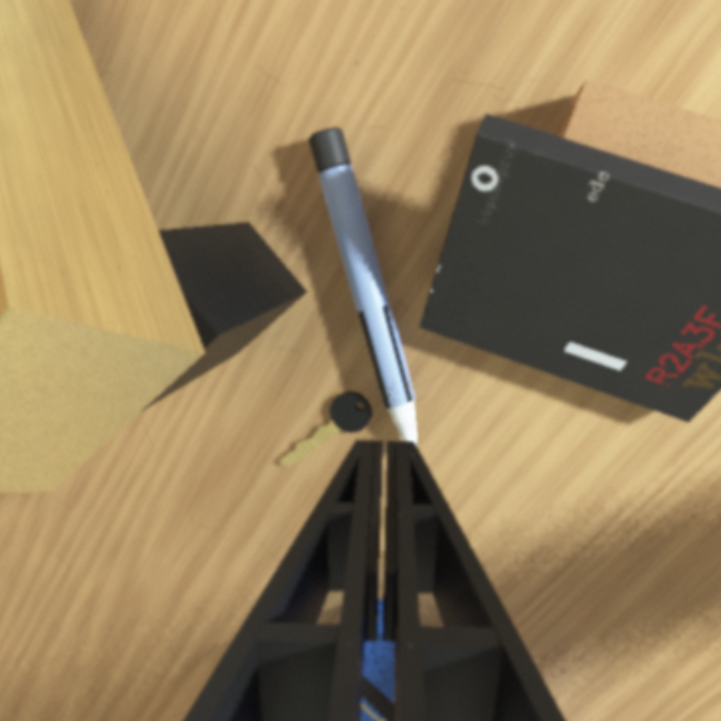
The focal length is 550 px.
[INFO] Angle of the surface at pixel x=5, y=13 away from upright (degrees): 0
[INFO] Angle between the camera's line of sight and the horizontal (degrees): 69
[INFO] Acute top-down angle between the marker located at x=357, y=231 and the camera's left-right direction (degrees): 74
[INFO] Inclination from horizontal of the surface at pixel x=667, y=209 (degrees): 29
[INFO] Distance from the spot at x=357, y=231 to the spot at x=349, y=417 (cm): 8
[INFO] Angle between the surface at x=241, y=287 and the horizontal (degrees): 90
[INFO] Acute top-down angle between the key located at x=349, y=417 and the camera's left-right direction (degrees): 49
